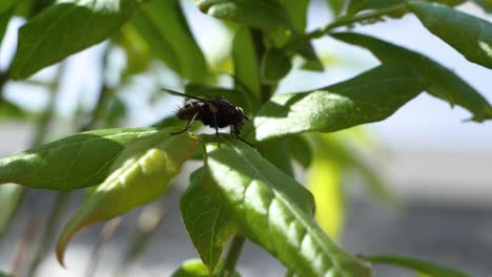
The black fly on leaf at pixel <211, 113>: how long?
Approximately 0.012 metres.
